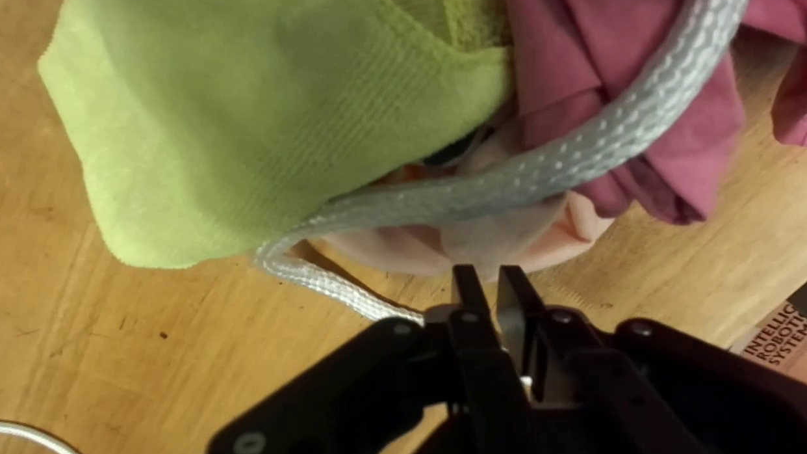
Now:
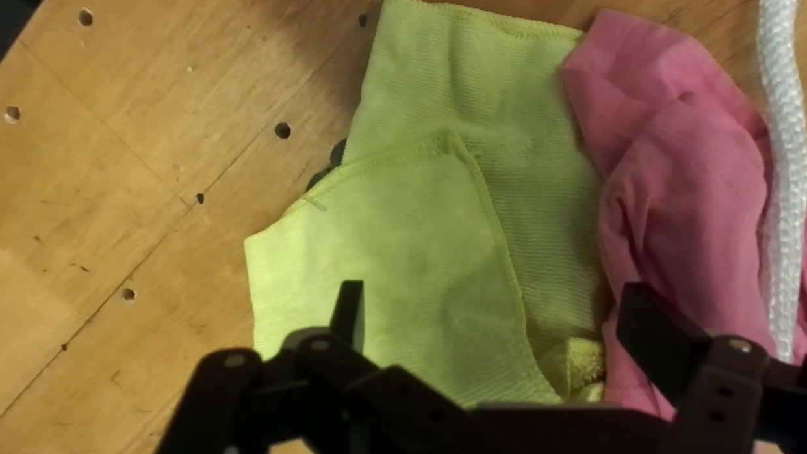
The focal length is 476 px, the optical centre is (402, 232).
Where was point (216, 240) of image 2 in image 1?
[13, 87]
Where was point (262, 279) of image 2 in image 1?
[72, 106]
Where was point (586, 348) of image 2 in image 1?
[479, 3]
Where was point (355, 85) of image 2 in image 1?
out of view
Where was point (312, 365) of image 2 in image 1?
on the gripper
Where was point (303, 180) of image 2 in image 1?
out of view
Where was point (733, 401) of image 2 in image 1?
on the gripper
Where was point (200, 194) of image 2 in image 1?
out of view
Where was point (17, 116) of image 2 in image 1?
out of view
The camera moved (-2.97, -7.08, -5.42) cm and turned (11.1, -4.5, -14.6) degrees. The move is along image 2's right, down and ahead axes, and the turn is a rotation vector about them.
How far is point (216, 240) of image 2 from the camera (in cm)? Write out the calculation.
In image 1: (13, 87)
Lens distortion: small
With the camera's turn undone = (13, 87) rotated by (-11.1, 4.5, 14.6) degrees = (122, 109)
Parallax in y = 109 - 240 = -131 px
Pixels from centre = 109 - 232 = -123 px
Depth = (focal length × move down - pixels from centre × move ahead) / parallax = (476 × (-7.08) - (-123) × (-5.42)) / (-131) = (-3370.08 - 666.66) / (-131) = -4036.74 / (-131) = 30.8 cm
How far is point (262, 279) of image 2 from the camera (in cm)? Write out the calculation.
In image 1: (72, 106)
Lens distortion: small
With the camera's turn undone = (72, 106) rotated by (-11.1, 4.5, 14.6) degrees = (164, 137)
Parallax in y = 137 - 279 = -142 px
Pixels from centre = 137 - 232 = -95 px
Depth = (focal length × move down - pixels from centre × move ahead) / parallax = (476 × (-7.08) - (-95) × (-5.42)) / (-142) = (-3370.08 - 514.9) / (-142) = -3884.98 / (-142) = 27.4 cm
